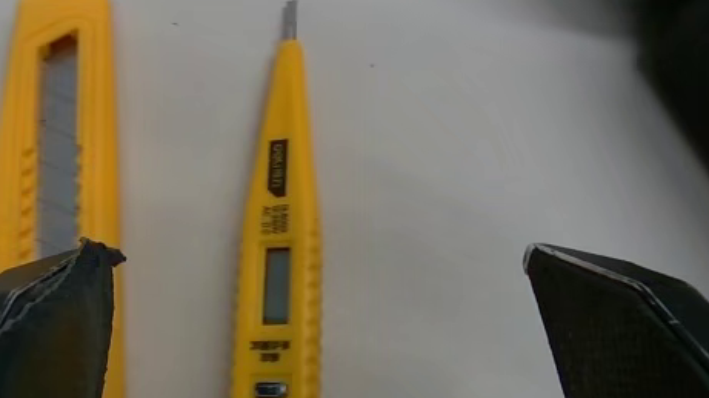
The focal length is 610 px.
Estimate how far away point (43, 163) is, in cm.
15.3
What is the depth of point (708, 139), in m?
0.149
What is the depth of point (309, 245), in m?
0.140
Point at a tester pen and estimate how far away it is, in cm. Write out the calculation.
Pixel: (280, 277)
Endpoints: (241, 258), (320, 260)
Apparent size = √((320 - 241)² + (260 - 258)²) = 79 px
Actual size ≈ 1.8 cm
Distance = focal length × actual size / apparent size = 610 × 1.8 / 79 = 13.9 cm
